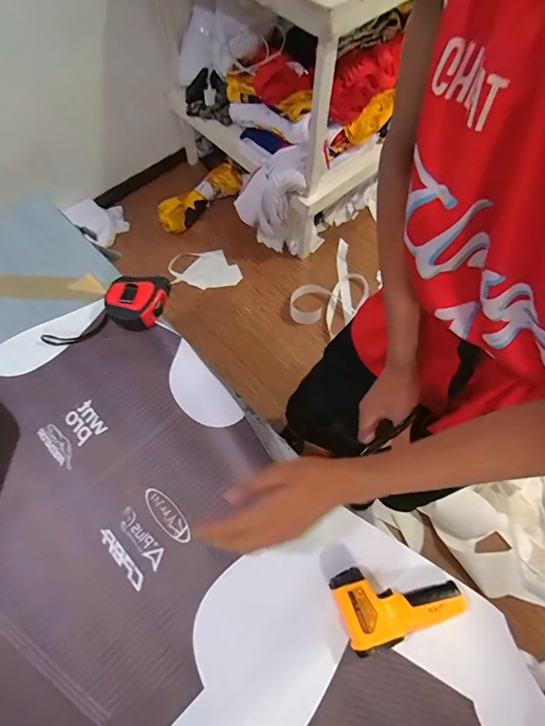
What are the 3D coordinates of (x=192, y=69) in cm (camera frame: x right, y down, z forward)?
(-29.0, -106.6, 141.9)

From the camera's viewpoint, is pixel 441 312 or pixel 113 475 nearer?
pixel 441 312

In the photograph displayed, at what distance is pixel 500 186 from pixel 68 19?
1.442 metres

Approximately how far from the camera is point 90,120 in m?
1.422

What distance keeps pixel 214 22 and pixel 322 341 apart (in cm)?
111.7

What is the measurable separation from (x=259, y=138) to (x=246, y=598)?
126.8cm

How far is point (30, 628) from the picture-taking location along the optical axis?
1.523 ft

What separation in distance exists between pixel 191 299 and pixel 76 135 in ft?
2.339

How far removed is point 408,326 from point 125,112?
156.9 cm

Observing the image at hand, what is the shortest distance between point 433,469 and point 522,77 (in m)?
0.308

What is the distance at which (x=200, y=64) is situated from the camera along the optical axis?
1.397 metres

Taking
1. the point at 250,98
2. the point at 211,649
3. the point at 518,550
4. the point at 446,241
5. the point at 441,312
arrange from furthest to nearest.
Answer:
the point at 250,98
the point at 518,550
the point at 211,649
the point at 441,312
the point at 446,241

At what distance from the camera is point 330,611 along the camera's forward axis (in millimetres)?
487

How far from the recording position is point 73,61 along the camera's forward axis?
1.240 metres

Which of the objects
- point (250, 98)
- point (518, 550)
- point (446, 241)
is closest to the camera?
point (446, 241)

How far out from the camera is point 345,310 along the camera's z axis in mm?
1466

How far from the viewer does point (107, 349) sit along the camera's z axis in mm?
622

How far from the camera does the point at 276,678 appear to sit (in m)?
0.452

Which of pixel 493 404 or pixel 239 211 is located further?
pixel 239 211

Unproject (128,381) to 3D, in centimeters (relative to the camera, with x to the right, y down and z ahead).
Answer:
(-22.3, 2.9, 60.5)

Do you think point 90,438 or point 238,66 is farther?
point 238,66

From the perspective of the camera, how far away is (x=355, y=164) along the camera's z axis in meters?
1.327

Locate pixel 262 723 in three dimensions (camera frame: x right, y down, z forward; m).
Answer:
(-0.011, 0.397, 0.431)
